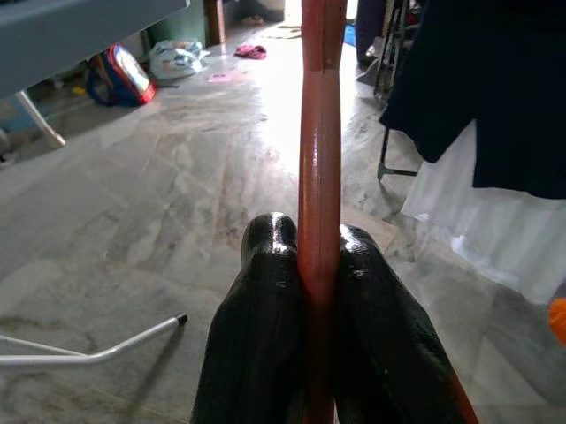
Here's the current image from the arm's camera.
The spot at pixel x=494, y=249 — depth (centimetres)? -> Its depth is about 91.3 centimetres.
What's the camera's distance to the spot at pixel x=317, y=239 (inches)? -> 2.7 inches from the camera.
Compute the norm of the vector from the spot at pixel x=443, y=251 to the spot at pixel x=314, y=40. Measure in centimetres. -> Close to 110.9 centimetres.
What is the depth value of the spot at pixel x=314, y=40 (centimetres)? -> The camera is 7.3 centimetres from the spot at pixel x=314, y=40.
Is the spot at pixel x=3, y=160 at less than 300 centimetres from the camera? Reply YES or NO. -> YES
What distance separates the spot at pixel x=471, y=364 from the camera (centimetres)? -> Roughly 82.7 centimetres.
